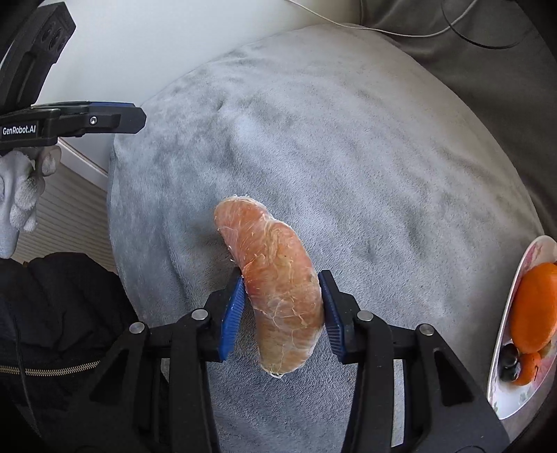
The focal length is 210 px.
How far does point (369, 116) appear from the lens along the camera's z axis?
178 mm

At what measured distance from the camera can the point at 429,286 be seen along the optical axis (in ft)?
0.402

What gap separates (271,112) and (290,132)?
3.5cm

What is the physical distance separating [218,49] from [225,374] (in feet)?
1.374

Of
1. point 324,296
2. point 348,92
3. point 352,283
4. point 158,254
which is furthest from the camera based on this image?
point 348,92

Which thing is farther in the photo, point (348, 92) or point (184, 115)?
point (184, 115)

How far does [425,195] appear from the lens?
14.4 cm

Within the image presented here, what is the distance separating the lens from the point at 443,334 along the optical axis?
0.107 m

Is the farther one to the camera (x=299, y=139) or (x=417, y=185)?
(x=299, y=139)

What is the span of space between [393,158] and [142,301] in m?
0.253

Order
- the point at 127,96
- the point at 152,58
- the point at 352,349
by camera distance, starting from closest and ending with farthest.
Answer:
1. the point at 352,349
2. the point at 152,58
3. the point at 127,96

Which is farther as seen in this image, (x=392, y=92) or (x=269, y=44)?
(x=269, y=44)

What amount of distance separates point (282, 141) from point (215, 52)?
0.247 meters

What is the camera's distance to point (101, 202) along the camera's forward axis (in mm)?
469

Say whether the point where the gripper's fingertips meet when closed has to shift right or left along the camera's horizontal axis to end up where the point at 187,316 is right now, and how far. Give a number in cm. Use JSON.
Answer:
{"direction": "left", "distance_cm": 3.8}

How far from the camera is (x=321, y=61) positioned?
21.6 centimetres

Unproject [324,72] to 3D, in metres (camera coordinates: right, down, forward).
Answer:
(0.054, -0.174, 0.207)

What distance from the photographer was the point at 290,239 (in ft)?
0.357

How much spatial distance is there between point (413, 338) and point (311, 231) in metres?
0.100

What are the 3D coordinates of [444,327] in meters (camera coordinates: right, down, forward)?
(0.122, 0.079, 0.109)

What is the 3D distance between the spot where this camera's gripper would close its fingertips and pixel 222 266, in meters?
0.049

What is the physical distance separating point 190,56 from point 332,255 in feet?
1.161

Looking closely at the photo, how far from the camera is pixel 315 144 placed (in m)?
0.176

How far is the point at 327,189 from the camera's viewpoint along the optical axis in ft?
0.529

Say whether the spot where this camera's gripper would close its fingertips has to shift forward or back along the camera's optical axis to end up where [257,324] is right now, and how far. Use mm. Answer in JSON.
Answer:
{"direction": "back", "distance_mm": 23}

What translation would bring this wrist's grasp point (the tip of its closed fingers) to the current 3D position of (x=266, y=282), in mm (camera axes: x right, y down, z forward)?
(-7, -6, -26)

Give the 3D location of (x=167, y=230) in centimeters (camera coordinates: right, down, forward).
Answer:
(-9.7, 0.9, 16.9)
